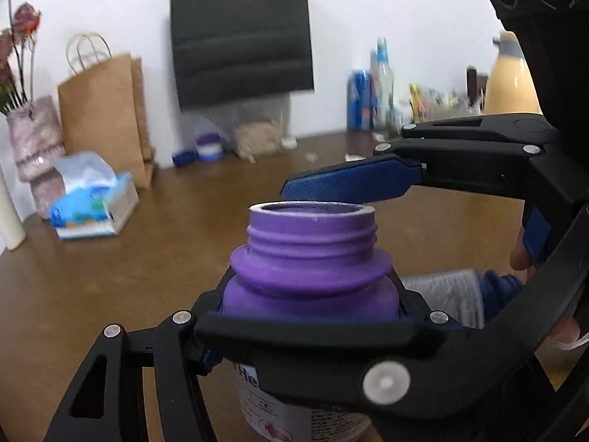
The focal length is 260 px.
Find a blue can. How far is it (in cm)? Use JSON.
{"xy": [361, 99], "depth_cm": 63.1}
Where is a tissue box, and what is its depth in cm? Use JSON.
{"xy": [92, 203], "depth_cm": 25.1}
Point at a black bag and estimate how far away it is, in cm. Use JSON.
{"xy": [241, 25], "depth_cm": 35.1}
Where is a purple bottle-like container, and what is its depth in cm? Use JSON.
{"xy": [312, 269], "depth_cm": 6.4}
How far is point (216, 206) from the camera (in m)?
0.34
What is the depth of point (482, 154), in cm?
7.2
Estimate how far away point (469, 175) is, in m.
0.08
